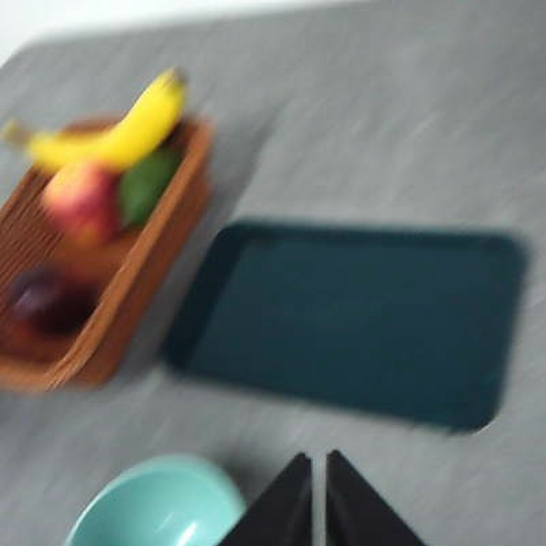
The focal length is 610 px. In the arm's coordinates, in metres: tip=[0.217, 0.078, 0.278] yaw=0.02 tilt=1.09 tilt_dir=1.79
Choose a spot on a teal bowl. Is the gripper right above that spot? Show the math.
Teal bowl: at (164, 514)
Going straight down, the gripper lands: below the image
Error right in the image ≈ -0.185 m
Error up in the image ≈ 0.098 m
Image right, in the arm's axes = (cos(yaw), sin(yaw)) = (cos(0.02), sin(0.02)) = (1.000, 0.020)
Image up, in the arm's axes = (-sin(yaw), cos(yaw)) = (-0.020, 1.000)
Move = error right * image right + error up * image up = -0.185 * (1.000, 0.020) + 0.098 * (-0.020, 1.000) = (-0.187, 0.094) m
Goal = tip + move = (0.217, 0.078) + (-0.187, 0.094) = (0.030, 0.172) m
Distance to move = sqrt((-0.187)^2 + 0.094^2) = 0.209 m
Lined up (within 0.02 m)? 0.209 >= 0.02, so no
